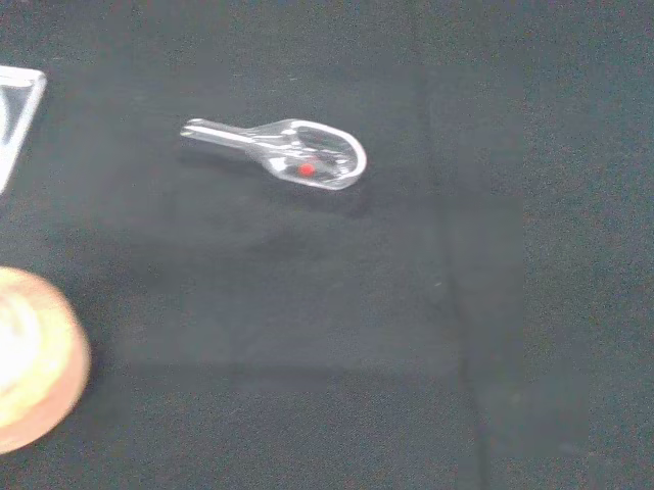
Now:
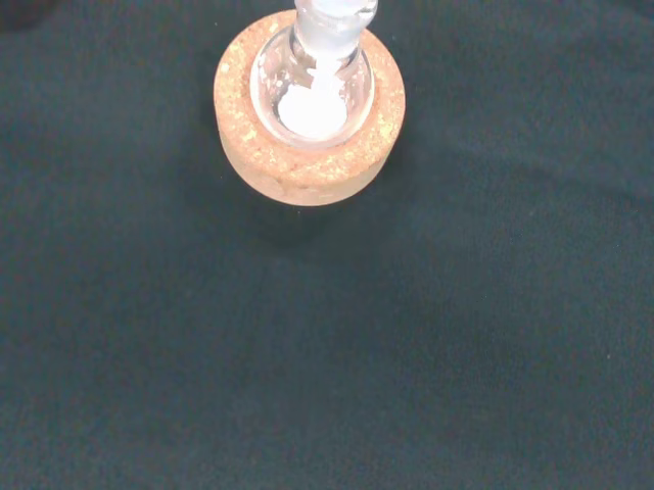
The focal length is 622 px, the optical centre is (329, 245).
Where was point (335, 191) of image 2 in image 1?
[16, 433]
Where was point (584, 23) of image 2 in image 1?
[268, 226]
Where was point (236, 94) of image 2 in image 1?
out of view
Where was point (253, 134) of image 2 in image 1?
out of view
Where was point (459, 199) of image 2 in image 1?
[158, 410]
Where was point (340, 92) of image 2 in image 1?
out of view
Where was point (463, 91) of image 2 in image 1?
[159, 306]
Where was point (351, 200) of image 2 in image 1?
[44, 436]
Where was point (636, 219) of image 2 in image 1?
[333, 392]
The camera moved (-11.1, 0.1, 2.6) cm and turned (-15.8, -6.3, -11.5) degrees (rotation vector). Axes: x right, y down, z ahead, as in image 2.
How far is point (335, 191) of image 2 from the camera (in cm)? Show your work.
Match in image 1: (16, 433)
Lens distortion: small
Corrected for the turn = (16, 433) rotated by (15.8, 6.3, 11.5) degrees = (93, 199)
Disparity in x = 93 − 335 = -242 px
Pixels from centre = 93 − 329 = -236 px
Depth = (focal length × move right − pixels from centre × move ahead) ÷ disparity = (622 × (-11.1) − (-236) × 2.6) ÷ (-242) = (-6904.2 − (-613.6)) ÷ (-242) = -6290.6 ÷ (-242) = 26.0 cm
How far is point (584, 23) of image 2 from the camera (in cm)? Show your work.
Match in image 1: (268, 226)
Lens distortion: small
Corrected for the turn = (268, 226) rotated by (15.8, 6.3, 11.5) degrees = (358, 44)
Disparity in x = 358 − 584 = -226 px
Pixels from centre = 358 − 329 = 29 px
Depth = (focal length × move right − pixels from centre × move ahead) ÷ disparity = (622 × (-11.1) − 29 × 2.6) ÷ (-226) = (-6904.2 − 75.4) ÷ (-226) = -6979.6 ÷ (-226) = 30.9 cm
